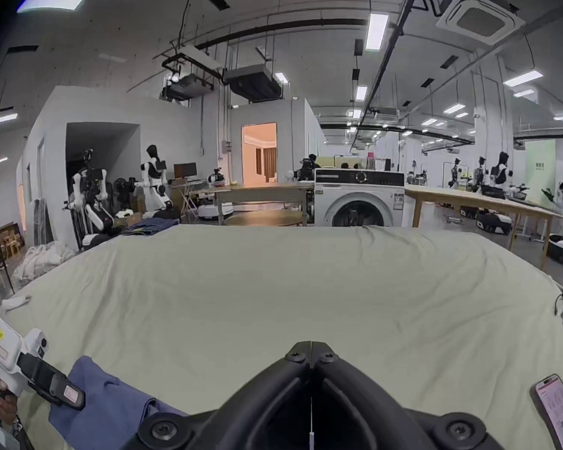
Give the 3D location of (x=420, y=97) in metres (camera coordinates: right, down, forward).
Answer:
(5.495, -5.614, 6.670)

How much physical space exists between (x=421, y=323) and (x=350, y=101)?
29.828 ft

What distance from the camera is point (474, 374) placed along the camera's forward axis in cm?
15.6

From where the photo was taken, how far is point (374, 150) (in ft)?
23.128

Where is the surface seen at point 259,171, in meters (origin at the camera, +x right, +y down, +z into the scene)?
(-0.794, -1.850, 7.224)

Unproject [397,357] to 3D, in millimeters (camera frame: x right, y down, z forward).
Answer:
(164, 190, 233)

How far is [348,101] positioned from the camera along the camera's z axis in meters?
7.378

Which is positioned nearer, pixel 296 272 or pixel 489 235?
pixel 296 272

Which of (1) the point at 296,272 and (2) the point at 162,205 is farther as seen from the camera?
(2) the point at 162,205

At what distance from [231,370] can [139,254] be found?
2.204 feet

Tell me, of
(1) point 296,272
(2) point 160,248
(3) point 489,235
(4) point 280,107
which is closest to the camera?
(1) point 296,272

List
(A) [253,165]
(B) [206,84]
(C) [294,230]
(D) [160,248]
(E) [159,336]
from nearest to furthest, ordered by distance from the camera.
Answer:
(E) [159,336]
(D) [160,248]
(C) [294,230]
(B) [206,84]
(A) [253,165]

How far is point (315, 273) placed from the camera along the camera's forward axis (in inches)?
20.44

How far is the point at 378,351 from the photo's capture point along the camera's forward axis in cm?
25.3

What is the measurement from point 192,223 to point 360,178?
139.28 inches

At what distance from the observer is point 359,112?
742.5 centimetres

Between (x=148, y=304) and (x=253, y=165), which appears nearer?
(x=148, y=304)

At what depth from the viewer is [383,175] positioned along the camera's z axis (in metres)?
1.213

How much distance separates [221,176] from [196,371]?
3.997 metres

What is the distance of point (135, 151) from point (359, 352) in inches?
224.08

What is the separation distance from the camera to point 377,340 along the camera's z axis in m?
0.276

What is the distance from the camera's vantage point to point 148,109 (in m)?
4.203

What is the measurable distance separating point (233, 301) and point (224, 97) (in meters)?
6.987
